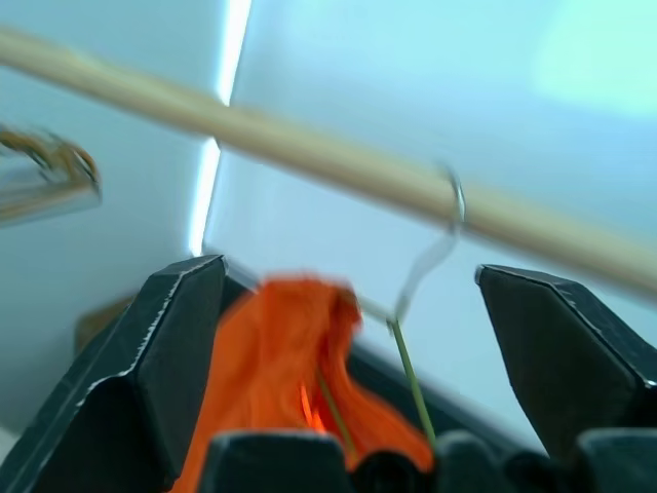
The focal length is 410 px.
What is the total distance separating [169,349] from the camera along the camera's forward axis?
2.68 inches

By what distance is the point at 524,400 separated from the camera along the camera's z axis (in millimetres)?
84

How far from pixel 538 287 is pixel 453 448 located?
0.04 meters

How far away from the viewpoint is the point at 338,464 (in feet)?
0.17

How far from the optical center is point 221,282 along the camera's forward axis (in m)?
0.11

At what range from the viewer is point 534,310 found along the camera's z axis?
8.1 cm

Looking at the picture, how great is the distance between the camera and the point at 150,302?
0.233 ft

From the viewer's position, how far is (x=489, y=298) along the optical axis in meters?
0.10

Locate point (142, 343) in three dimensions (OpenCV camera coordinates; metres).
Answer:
(-0.028, 0.015, 0.063)

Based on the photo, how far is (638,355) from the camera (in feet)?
0.20

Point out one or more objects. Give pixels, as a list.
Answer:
- wire hanger (437, 258)

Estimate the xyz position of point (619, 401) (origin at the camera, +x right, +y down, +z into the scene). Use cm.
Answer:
(4.5, 2.4, 6.2)

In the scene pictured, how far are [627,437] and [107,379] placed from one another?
70mm
